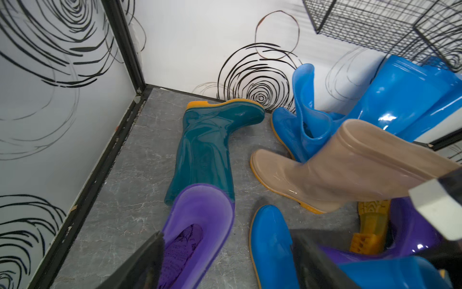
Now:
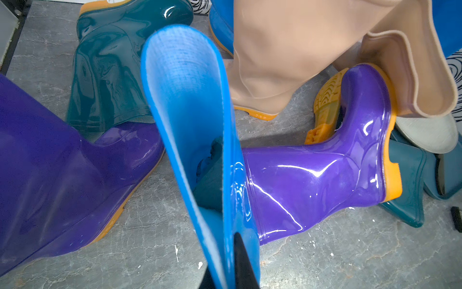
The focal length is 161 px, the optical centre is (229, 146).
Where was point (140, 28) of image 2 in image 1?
[226, 124]
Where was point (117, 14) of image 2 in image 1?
[214, 112]
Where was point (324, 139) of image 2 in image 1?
[375, 252]
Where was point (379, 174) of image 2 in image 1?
out of view
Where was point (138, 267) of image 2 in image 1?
out of view
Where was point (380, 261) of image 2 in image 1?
out of view
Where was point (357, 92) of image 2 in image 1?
[409, 219]
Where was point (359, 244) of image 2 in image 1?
out of view
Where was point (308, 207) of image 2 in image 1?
out of view
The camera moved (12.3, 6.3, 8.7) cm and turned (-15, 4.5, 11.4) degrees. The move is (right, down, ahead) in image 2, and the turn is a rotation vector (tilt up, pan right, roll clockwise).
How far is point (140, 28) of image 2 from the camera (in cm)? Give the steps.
In image 1: (226, 124)
Lens distortion: small, but non-square pixels can throw off triangulation
Estimated depth ≈ 32.8 cm
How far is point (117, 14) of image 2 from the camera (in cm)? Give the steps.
In image 1: (214, 112)
Lens distortion: small, but non-square pixels can throw off triangulation
Estimated depth ≈ 32.9 cm
